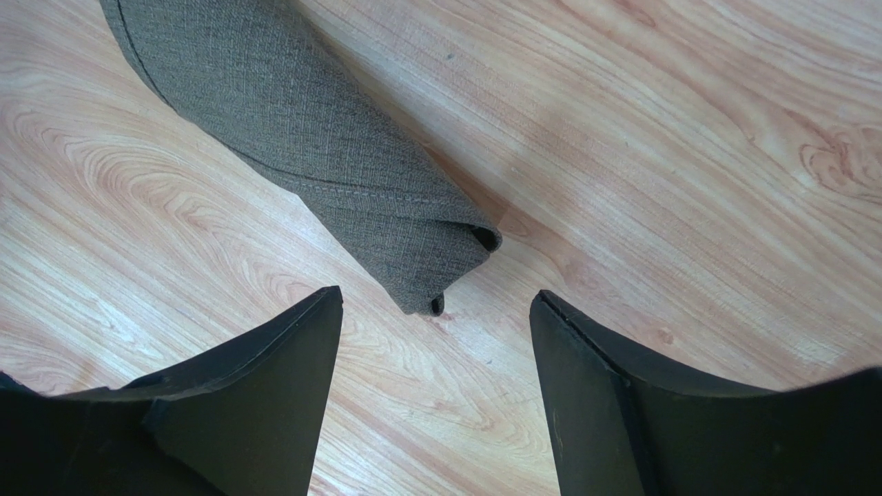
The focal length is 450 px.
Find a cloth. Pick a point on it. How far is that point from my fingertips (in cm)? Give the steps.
Where the fingertips would meet: pixel (433, 297), depth ≈ 14.9 cm
Cloth: pixel (231, 57), depth ≈ 18.2 cm
Ahead = object depth - fingertip depth = 18.2 - 14.9 = 3.3 cm
Right of the fingertips ≈ -8.4 cm
Down from the fingertips ≈ -9.5 cm
Total distance = √(ahead² + right² + down²) = √(3.3² + (-8.4)² + (-9.5)²) = 13.1 cm
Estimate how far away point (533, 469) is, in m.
0.24
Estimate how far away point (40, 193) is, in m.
0.24
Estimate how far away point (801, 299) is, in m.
0.20
